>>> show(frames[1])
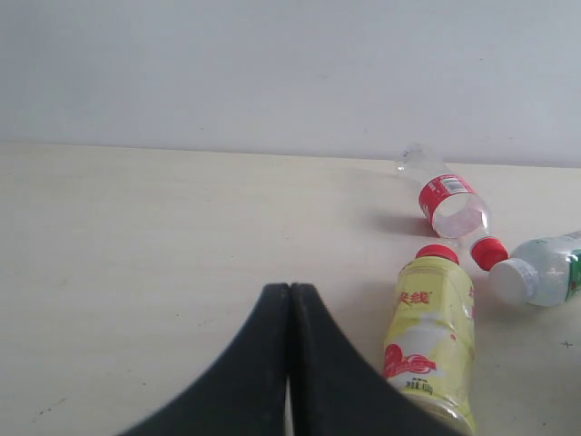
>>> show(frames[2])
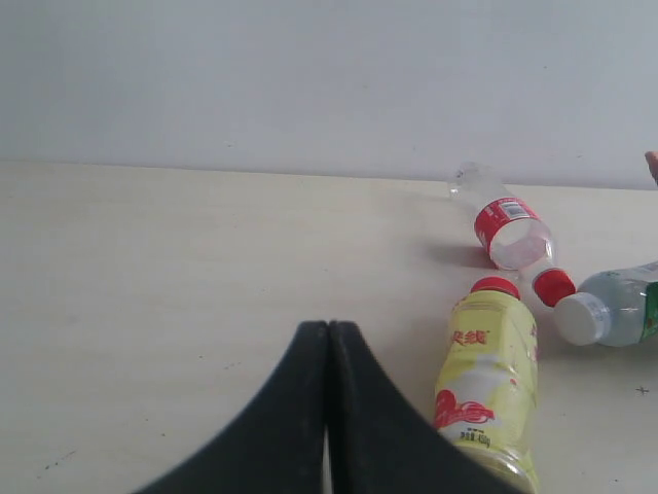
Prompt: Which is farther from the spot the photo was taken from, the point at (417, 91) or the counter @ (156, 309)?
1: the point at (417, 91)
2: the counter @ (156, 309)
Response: 1

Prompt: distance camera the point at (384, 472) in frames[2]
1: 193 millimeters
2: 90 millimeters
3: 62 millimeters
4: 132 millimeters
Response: 3

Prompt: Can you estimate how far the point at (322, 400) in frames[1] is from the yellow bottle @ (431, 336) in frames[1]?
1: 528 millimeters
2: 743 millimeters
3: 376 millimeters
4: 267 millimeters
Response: 4

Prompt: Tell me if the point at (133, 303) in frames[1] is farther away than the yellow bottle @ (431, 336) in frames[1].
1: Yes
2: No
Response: 1

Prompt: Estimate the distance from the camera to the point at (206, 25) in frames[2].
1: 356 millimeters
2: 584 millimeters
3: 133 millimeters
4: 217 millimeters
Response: 2

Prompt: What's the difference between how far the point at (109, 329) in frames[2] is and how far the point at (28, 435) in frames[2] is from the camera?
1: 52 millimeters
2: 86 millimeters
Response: 2

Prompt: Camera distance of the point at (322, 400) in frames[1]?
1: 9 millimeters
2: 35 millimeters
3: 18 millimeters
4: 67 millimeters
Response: 4

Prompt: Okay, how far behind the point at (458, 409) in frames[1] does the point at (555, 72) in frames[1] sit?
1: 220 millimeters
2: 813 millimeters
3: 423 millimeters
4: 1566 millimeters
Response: 3

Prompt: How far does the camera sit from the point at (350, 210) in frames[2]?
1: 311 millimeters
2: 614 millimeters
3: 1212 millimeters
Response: 2

